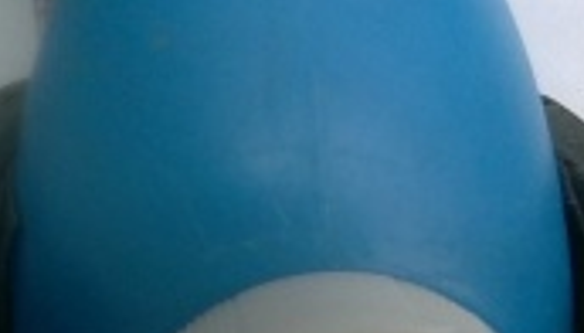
Tell me the distance from the camera to the spot at pixel (76, 124). Report lengths in cm. Use a full sentence.

The depth of the spot at pixel (76, 124) is 7.5 cm.

Tell me the distance from the camera to the spot at pixel (235, 52). Report lengths in cm. Use a full sentence.

The depth of the spot at pixel (235, 52) is 7.2 cm.

Tell me the distance from the camera to the spot at pixel (365, 134). Report lengths in cm. Use a full sentence.

The depth of the spot at pixel (365, 134) is 7.3 cm.

Tell me the distance from the camera to the spot at pixel (426, 236). Report lengths in cm. Use a full sentence.

The depth of the spot at pixel (426, 236) is 7.3 cm.

Tell me the distance from the camera to the spot at pixel (578, 327). Report lengths in cm. Use a full sentence.

The depth of the spot at pixel (578, 327) is 8.8 cm.

Tell me the distance from the camera to the spot at pixel (93, 276). Report lengths in cm. Use a full sentence.

The depth of the spot at pixel (93, 276) is 7.2 cm.

